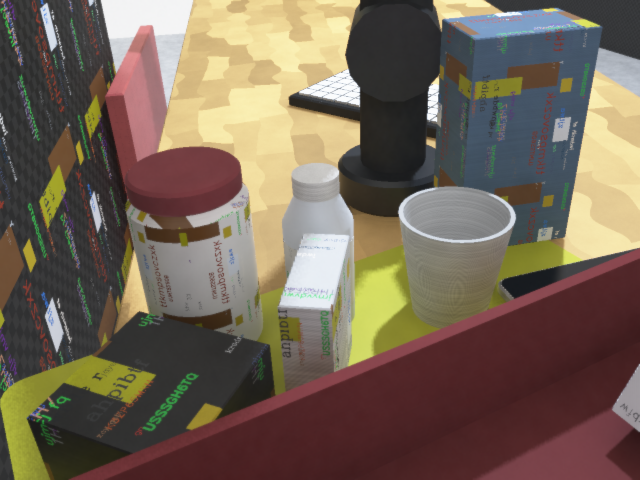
Now find how far the jar at (195, 239) is from the box at (516, 111). [meters] Digits only.
0.252
What's farther from the viewpoint: the box at (516, 111) or the jar at (195, 239)?
box
camera to the spot at pixel (101, 139) distance pls
[meters] Digits only.
1.505
Find the depth of the spot at pixel (539, 220). [meters] Digits only.
0.526
Distance, the spot at pixel (539, 220) to the spot at pixel (101, 139)? [meters] Digits only.
1.210
Farther one, the spot at pixel (34, 208) or the spot at pixel (159, 302)?
spot at pixel (34, 208)
How far off is the spot at pixel (34, 208) from the spot at pixel (242, 284)? [meters] Digits only.
0.742
Out of the spot at pixel (526, 353) and the spot at pixel (391, 80), which is closer in?
spot at pixel (526, 353)
